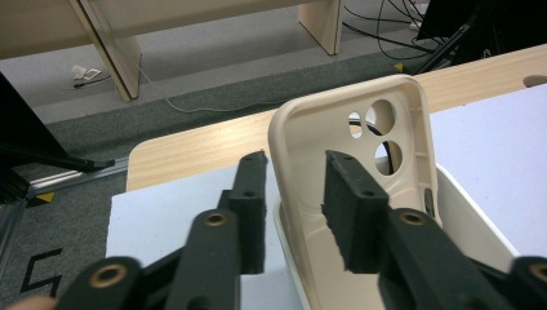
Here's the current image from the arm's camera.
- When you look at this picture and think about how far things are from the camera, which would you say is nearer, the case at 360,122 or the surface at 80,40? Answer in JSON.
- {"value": "case at 360,122"}
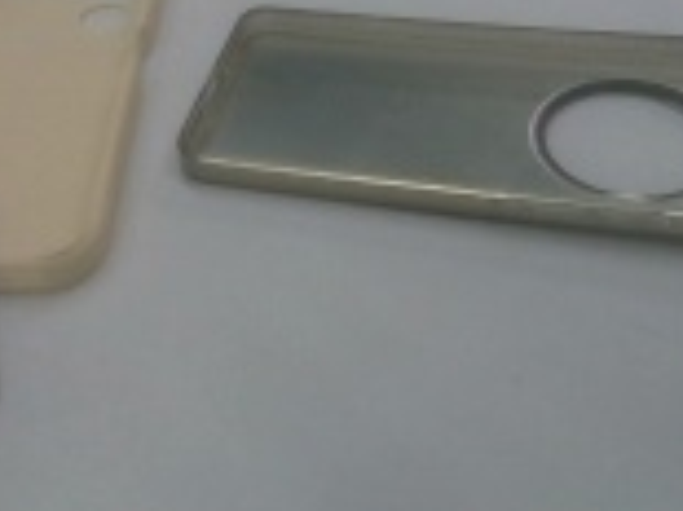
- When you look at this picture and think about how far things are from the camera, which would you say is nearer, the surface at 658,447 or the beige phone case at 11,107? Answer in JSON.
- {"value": "surface at 658,447"}
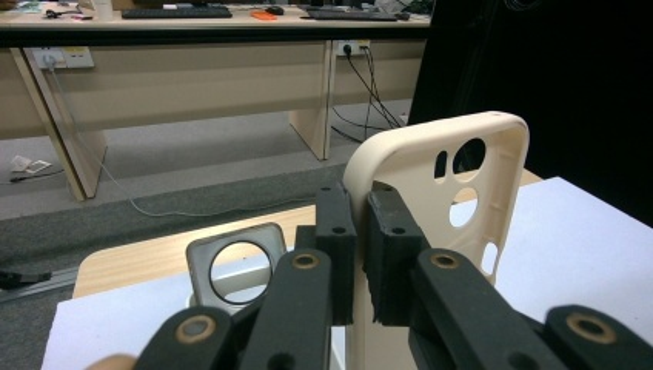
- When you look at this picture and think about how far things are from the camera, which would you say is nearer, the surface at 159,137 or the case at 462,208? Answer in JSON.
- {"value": "case at 462,208"}
